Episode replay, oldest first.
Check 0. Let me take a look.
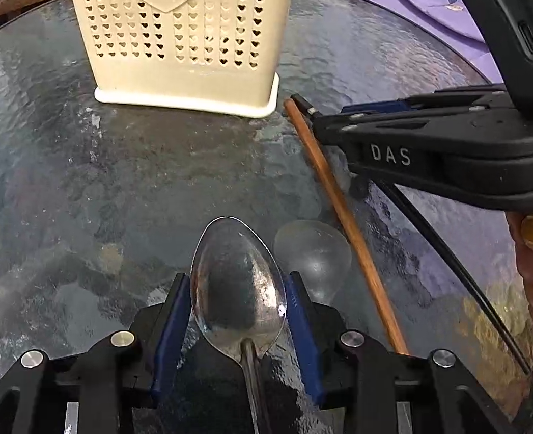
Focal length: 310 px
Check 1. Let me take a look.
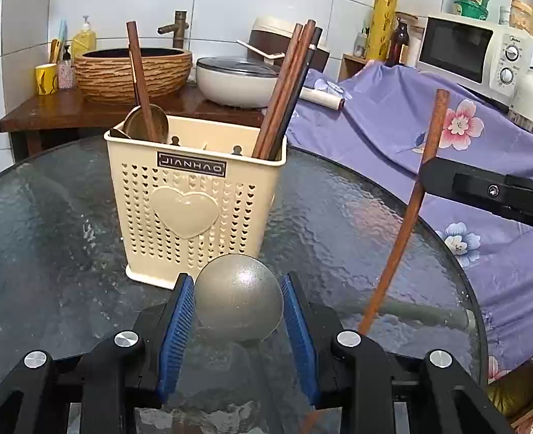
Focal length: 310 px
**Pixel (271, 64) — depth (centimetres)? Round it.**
91 centimeters

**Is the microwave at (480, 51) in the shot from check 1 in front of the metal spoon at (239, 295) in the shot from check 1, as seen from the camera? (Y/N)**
N

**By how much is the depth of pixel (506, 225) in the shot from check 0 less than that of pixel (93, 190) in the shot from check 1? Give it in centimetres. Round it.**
24 centimeters

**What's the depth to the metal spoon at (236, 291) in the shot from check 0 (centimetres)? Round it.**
12 centimeters

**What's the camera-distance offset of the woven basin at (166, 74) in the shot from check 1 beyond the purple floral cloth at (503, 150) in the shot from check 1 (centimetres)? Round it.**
15 centimeters

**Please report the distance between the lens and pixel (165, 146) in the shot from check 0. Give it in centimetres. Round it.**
18 centimeters

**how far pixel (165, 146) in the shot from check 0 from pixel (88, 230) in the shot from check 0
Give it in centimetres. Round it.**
7 centimeters

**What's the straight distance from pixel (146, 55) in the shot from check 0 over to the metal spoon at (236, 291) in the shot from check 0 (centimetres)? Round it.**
15 centimeters

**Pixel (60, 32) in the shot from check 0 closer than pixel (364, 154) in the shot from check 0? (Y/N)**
N

